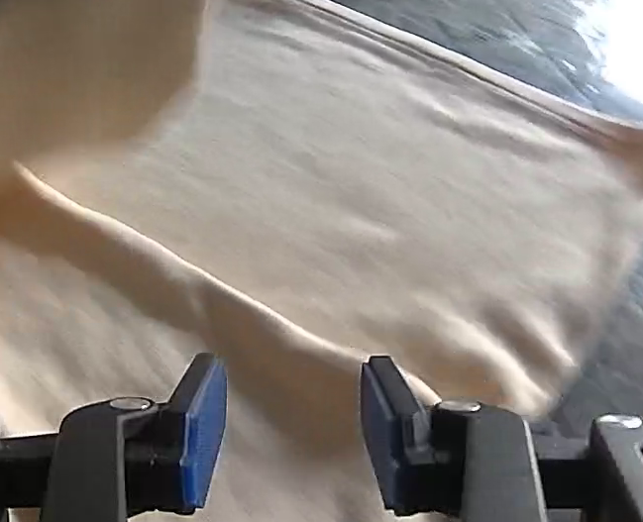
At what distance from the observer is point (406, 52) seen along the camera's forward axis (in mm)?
371

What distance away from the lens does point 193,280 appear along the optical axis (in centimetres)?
23.5

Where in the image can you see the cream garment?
[84,25]

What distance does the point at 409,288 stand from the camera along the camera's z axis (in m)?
0.254

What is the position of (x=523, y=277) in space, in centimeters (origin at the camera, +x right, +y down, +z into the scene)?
(7.3, 0.7, 26.0)

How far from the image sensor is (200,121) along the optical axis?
0.317 meters

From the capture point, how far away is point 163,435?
0.100m

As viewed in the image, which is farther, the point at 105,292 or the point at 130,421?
the point at 105,292

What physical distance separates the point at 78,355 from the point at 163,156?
108 millimetres

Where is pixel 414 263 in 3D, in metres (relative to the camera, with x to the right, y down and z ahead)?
(0.033, 0.001, 0.263)

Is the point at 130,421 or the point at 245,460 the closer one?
the point at 130,421

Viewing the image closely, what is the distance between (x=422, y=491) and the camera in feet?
0.324

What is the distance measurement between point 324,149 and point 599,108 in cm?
15.6

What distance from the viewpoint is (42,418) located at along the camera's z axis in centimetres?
19.9

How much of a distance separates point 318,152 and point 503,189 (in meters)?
0.079

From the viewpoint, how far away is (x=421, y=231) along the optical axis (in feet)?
0.906

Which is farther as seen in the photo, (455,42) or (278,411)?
(455,42)

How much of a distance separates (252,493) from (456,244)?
0.407 feet
